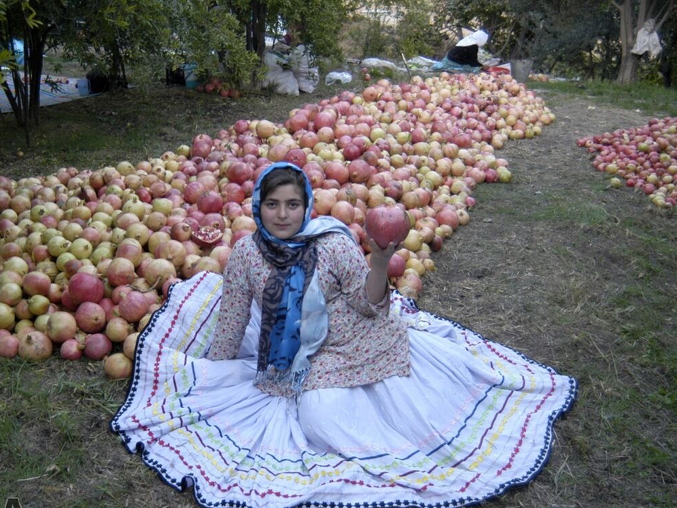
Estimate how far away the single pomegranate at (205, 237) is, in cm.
391.8
